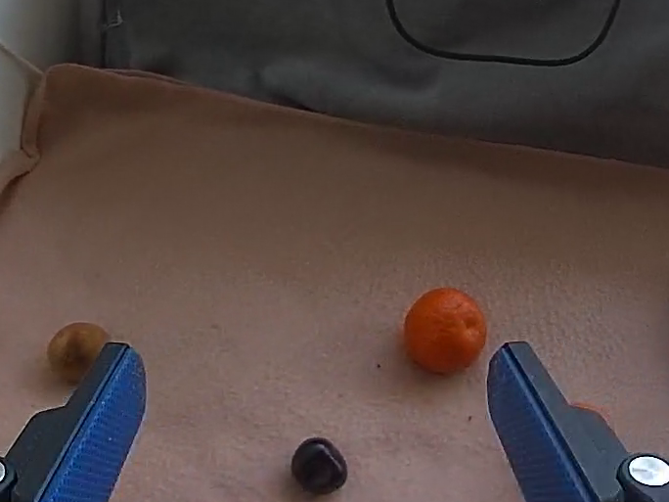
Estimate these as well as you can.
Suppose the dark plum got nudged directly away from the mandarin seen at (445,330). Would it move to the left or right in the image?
left

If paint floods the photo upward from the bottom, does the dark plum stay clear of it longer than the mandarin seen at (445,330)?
no

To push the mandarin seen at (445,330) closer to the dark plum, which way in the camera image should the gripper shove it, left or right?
left

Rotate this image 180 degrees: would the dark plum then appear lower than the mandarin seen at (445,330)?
no

